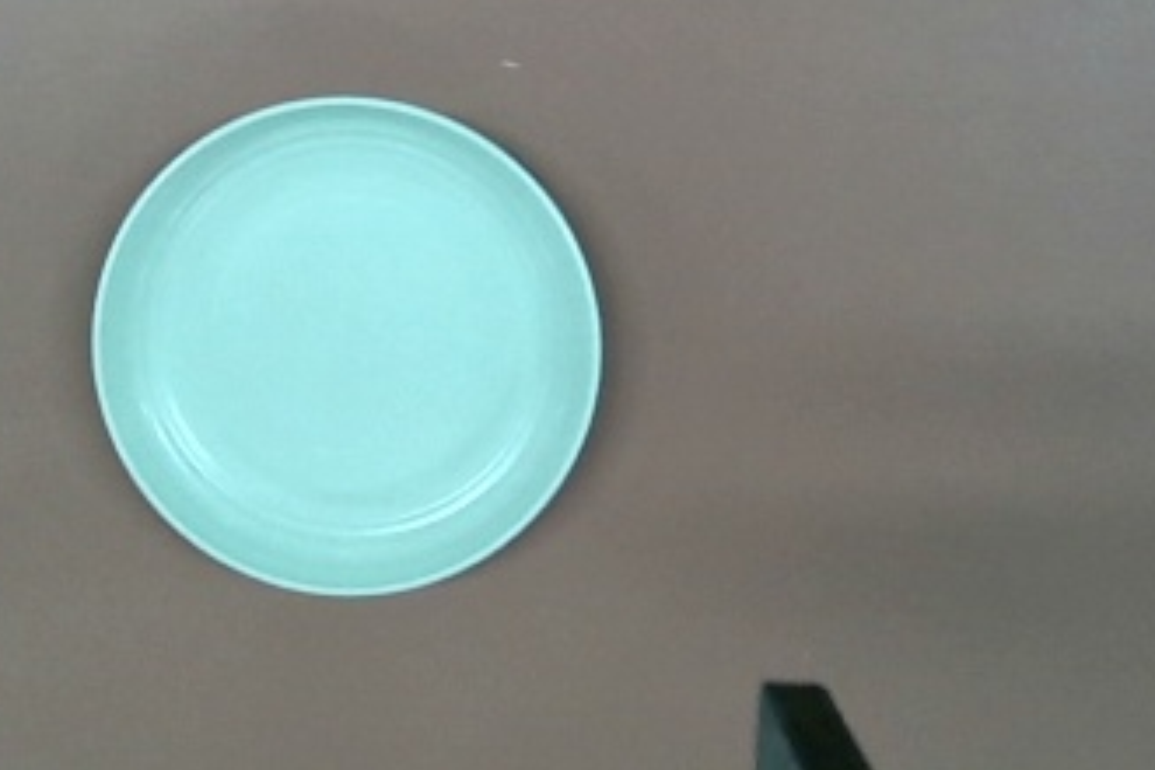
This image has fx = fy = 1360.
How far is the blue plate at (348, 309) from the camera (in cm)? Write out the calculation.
Real size ≈ 19.8 cm
Opposite edges: (96, 346), (600, 346)
Size in pixels = 600 - 96 = 504 px
Distance = focal length · real size / size in pixels = 1360 · 19.8 / 504 = 53.4 cm
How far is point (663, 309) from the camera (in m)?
0.55
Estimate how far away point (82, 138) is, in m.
0.55
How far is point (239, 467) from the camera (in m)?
0.55
